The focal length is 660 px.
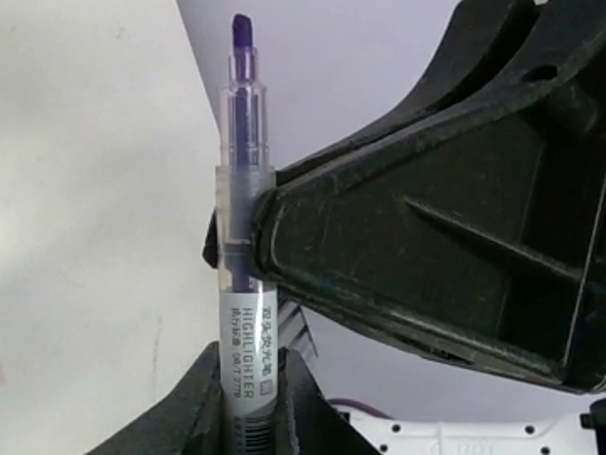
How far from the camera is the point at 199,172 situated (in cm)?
69.7

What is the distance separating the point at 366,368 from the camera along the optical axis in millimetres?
845

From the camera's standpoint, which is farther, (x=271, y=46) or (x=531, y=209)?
(x=271, y=46)

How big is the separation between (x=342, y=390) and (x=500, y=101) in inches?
30.30

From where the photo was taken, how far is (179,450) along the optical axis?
0.084 meters

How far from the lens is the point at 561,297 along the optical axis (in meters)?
0.143

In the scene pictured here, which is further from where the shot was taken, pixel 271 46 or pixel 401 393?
pixel 401 393

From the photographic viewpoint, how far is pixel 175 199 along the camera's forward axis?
64.9 cm

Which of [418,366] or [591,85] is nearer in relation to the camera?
[591,85]

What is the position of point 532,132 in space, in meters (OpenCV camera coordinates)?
(0.052, -0.021, 0.153)

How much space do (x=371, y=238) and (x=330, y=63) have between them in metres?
0.639

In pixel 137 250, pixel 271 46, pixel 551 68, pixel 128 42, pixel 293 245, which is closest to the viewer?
pixel 293 245

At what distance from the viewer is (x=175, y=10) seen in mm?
718

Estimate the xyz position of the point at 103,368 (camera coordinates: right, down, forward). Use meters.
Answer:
(-0.159, 0.112, 0.513)

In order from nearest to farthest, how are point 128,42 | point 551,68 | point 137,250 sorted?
point 551,68
point 137,250
point 128,42

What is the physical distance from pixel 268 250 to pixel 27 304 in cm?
40.3

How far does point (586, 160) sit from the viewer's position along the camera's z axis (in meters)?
0.150

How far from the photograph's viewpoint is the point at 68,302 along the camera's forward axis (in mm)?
494

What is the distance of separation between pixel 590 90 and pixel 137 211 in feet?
1.593

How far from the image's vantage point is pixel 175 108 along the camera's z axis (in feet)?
2.232

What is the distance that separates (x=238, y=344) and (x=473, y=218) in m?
0.059

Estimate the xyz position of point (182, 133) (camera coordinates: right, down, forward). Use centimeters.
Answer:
(-12.4, -9.5, 68.4)

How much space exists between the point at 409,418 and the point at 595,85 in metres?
0.746
